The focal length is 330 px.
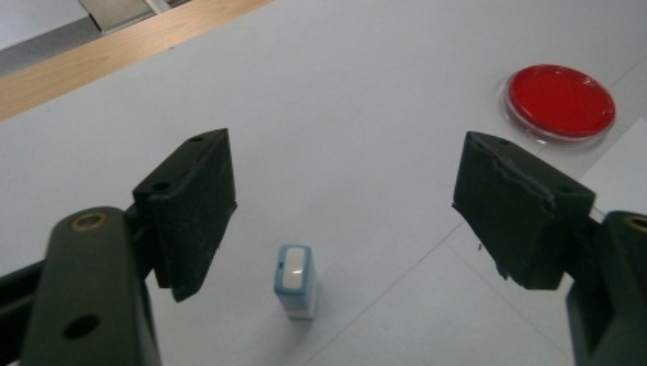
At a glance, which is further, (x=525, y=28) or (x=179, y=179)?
(x=525, y=28)

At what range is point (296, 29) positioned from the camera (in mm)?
324

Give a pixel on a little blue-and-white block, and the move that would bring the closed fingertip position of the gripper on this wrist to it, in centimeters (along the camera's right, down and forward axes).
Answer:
(296,279), offset (-1.6, 4.6, 3.3)

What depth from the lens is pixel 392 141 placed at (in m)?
0.253

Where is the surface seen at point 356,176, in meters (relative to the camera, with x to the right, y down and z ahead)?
(0.023, -0.005, 0.237)

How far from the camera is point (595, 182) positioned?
23.2 centimetres

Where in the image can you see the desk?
(344, 98)

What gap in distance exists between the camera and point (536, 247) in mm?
78

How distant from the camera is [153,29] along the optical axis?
356mm

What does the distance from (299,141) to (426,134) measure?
0.098m

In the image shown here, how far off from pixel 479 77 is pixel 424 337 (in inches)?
8.81

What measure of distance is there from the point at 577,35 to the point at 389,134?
23.0 cm

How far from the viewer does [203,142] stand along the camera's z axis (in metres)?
0.099

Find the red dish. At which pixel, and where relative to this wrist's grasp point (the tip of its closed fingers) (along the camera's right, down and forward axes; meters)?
(560, 101), offset (0.180, -0.059, 0.148)

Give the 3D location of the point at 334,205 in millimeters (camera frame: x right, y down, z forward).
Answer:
(8, 15, 225)

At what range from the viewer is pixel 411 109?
0.886 ft

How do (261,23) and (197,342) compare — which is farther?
(261,23)

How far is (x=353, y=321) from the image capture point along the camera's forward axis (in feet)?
0.609

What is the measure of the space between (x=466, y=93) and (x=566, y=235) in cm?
23.0

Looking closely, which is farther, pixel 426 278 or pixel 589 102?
pixel 589 102
